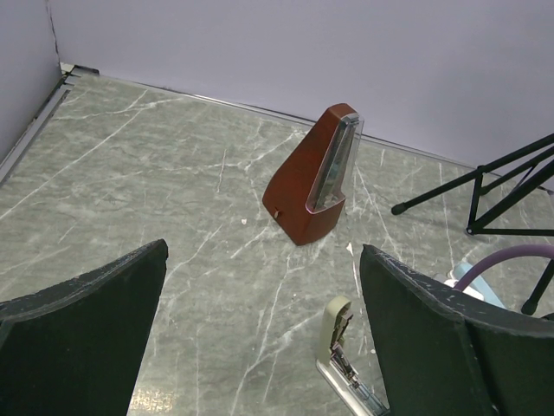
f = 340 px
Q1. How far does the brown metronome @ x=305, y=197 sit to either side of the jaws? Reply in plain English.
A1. Probably 4.4cm right.

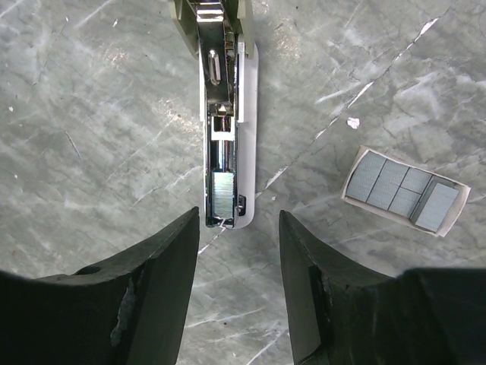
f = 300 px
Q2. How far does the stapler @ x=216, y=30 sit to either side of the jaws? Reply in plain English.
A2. Probably 0.7cm left.

